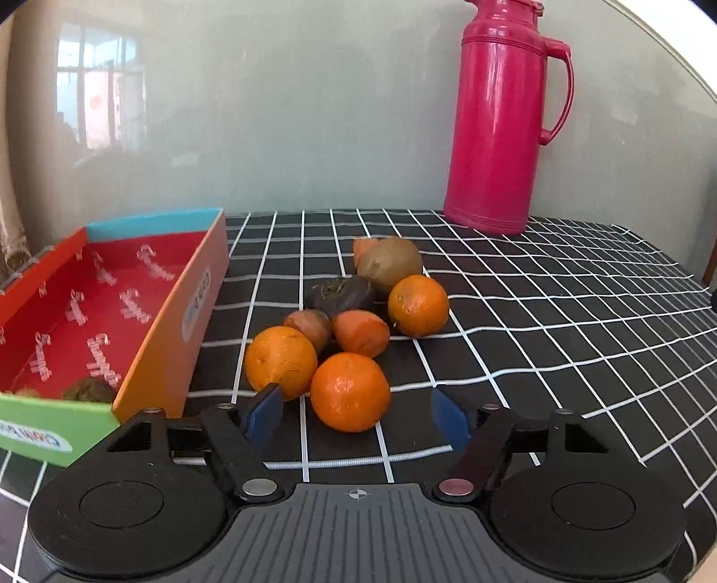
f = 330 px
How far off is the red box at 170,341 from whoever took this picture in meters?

0.154 m.

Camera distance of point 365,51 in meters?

0.383 m.

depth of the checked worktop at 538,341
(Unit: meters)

0.236 m.

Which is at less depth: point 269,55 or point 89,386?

Point 89,386.

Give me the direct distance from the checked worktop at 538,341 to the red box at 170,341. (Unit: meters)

0.252 m.

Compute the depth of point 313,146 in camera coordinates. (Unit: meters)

0.453 m.

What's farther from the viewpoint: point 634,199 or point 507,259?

Point 634,199.

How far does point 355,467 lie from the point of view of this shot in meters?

0.149 m.

